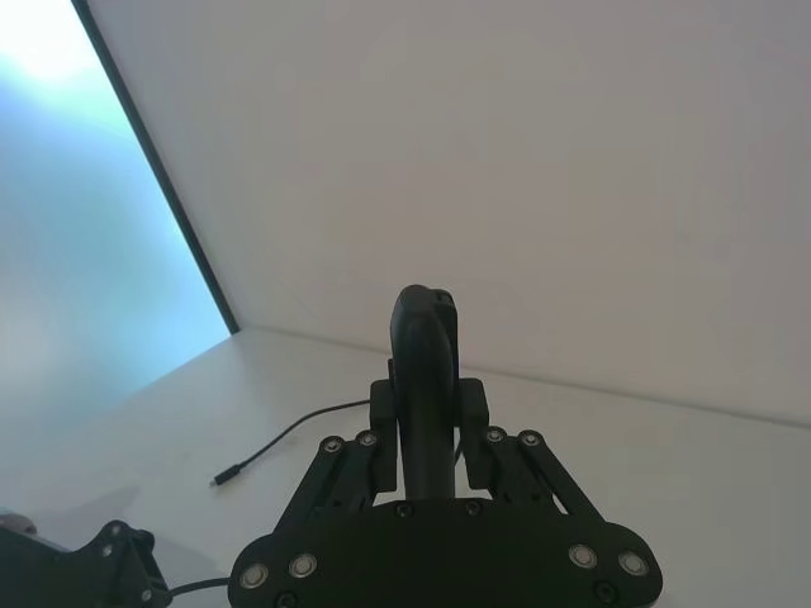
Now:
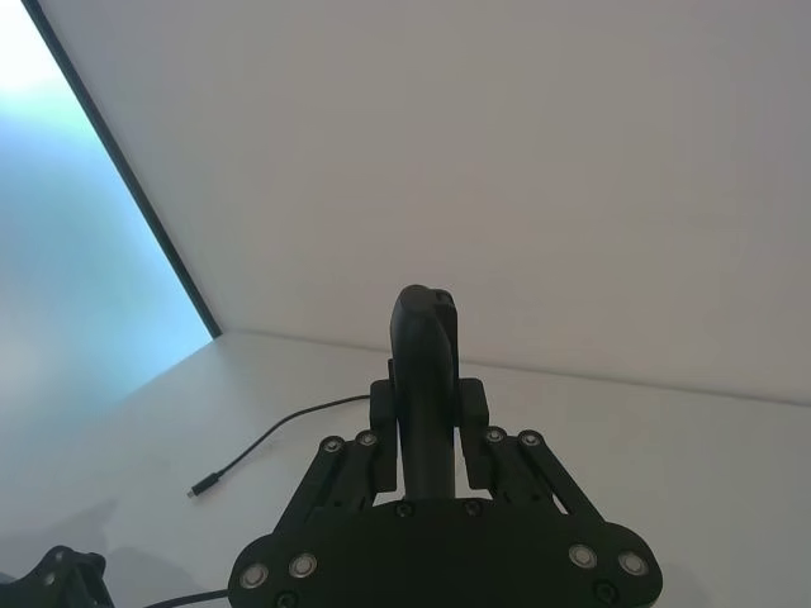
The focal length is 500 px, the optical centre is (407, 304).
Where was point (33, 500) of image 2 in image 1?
[57, 483]
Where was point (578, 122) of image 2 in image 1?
[610, 143]
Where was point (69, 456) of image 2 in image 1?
[91, 442]
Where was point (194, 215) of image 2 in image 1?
[221, 213]
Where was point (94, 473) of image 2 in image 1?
[116, 459]
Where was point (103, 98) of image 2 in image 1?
[139, 95]
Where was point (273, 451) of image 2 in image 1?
[292, 447]
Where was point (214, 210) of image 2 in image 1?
[242, 209]
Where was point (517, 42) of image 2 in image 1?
[555, 64]
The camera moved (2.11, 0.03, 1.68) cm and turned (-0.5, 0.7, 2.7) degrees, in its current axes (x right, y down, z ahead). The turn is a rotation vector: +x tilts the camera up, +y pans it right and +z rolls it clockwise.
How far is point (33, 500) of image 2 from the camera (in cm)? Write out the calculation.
Match in image 1: (57, 483)
Lens distortion: small
With the camera's turn undone = (57, 483) rotated by (0.5, -0.7, -2.7) degrees = (58, 496)
Disparity in x = 58 - 33 = 25 px
Pixels from centre = 58 - 407 = -349 px
Depth = (focal length × move right - pixels from centre × move ahead) / disparity = (500 × 2.11 - (-349) × 1.68) / 25 = (1055 - (-586.32)) / 25 = 1641.32 / 25 = 65.7 cm
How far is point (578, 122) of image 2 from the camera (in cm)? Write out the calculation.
Match in image 1: (610, 143)
Lens distortion: small
With the camera's turn undone = (610, 143) rotated by (0.5, -0.7, -2.7) degrees = (596, 130)
Disparity in x = 596 - 578 = 18 px
Pixels from centre = 596 - 407 = 189 px
Depth = (focal length × move right - pixels from centre × move ahead) / disparity = (500 × 2.11 - 189 × 1.68) / 18 = (1055 - 317.52) / 18 = 737.48 / 18 = 41.0 cm
